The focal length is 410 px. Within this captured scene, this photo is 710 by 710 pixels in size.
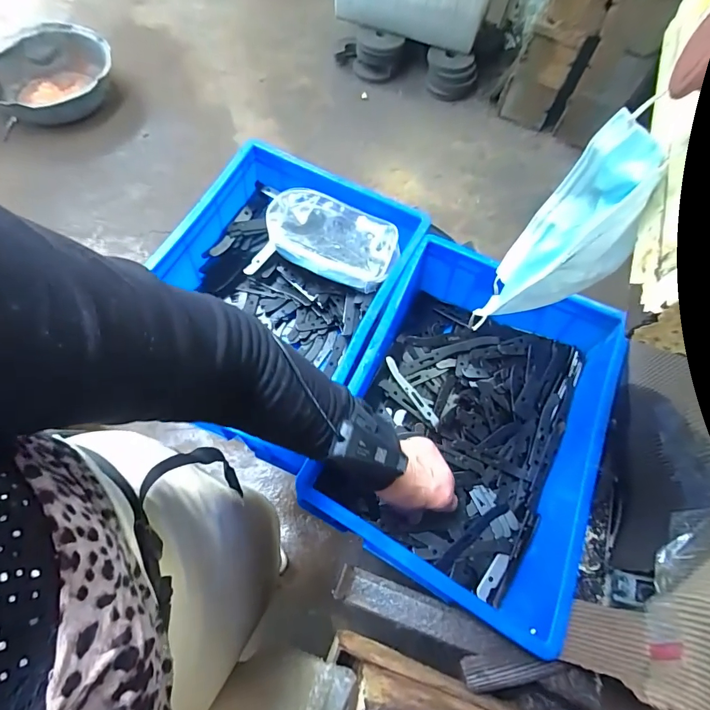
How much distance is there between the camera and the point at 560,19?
1489 millimetres

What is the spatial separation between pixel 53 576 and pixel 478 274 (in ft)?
1.874

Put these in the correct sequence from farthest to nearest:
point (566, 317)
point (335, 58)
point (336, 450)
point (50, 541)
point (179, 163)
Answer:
1. point (335, 58)
2. point (179, 163)
3. point (566, 317)
4. point (336, 450)
5. point (50, 541)

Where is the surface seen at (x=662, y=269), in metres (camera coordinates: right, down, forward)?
(0.159, -0.044, 0.212)

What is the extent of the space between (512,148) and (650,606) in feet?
5.789

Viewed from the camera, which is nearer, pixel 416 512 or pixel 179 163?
pixel 416 512

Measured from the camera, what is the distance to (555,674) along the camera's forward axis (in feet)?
1.417

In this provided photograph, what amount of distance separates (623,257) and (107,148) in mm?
1943

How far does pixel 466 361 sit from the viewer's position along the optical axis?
61.5cm

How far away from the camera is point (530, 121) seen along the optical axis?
177.7 centimetres

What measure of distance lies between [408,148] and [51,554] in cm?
190.0

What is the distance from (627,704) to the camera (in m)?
0.390

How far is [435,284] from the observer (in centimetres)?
66.3

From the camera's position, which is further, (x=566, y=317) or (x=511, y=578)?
(x=566, y=317)

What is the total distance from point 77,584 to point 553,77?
208.0 cm

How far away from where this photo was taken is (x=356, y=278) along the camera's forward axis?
2.024ft

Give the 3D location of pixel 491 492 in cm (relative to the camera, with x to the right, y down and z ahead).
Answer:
(17.6, 17.7, 52.6)

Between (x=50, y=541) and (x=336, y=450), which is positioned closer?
(x=50, y=541)

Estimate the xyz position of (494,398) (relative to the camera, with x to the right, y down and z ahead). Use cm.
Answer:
(19.5, 6.1, 57.3)

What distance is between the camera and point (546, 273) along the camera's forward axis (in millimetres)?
284

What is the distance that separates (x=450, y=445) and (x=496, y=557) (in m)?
0.145

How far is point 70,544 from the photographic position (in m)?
0.167

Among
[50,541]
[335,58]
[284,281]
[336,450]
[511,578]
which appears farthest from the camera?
[335,58]
